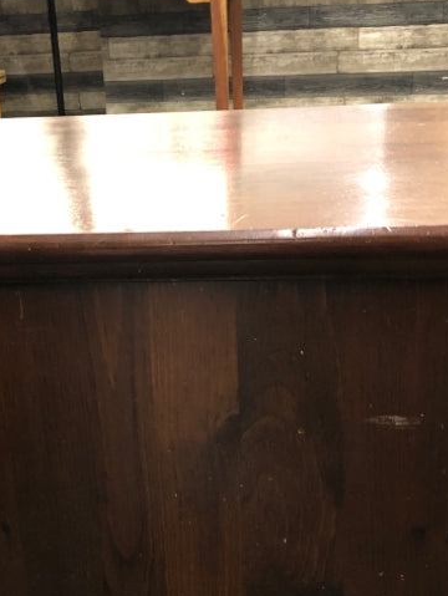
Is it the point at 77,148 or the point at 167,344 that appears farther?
the point at 77,148

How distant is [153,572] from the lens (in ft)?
2.97

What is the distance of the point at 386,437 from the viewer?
845 millimetres

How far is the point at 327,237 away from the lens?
2.54ft

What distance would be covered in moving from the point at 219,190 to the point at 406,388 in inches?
9.6

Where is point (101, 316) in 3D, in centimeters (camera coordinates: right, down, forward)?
(-10, 2, 84)

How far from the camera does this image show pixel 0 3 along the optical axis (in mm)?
4454

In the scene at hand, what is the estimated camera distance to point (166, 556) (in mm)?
899

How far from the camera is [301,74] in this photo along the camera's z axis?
410 cm

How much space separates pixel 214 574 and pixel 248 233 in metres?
0.32

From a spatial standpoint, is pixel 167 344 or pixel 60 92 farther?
pixel 60 92

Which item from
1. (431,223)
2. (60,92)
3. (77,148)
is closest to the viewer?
(431,223)

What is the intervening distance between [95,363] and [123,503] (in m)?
0.13

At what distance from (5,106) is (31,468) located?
3957mm

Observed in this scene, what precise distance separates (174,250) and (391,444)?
0.79ft

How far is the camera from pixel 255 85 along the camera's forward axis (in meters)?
4.15

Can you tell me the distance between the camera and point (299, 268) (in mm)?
798

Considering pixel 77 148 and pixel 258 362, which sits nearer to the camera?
pixel 258 362

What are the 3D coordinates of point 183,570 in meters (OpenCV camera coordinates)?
(-0.04, 0.24, 0.90)

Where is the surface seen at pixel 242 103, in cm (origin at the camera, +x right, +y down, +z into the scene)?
(6, -72, 403)

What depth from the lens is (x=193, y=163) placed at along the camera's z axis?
1063 millimetres

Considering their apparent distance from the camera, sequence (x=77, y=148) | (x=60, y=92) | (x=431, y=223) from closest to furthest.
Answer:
(x=431, y=223)
(x=77, y=148)
(x=60, y=92)

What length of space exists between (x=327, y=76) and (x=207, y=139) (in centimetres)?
299
